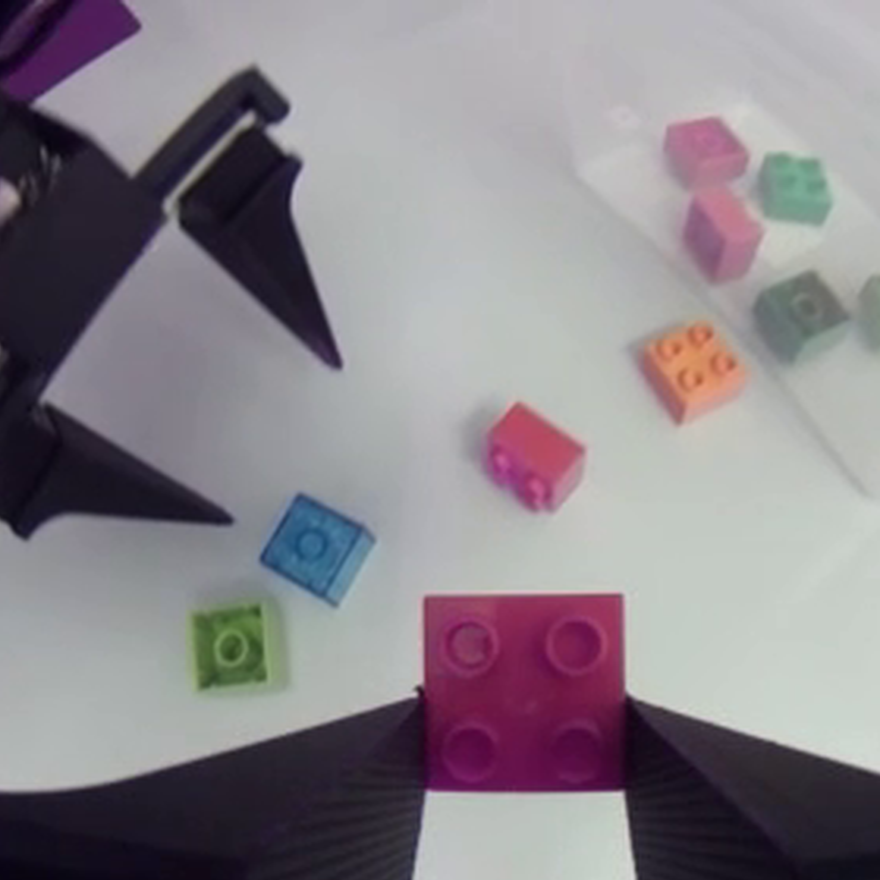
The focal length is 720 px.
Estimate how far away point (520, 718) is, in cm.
10.1
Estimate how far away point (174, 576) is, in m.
0.274
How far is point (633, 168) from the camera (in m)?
0.335
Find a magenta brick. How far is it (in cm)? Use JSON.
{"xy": [523, 693], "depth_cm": 10.2}
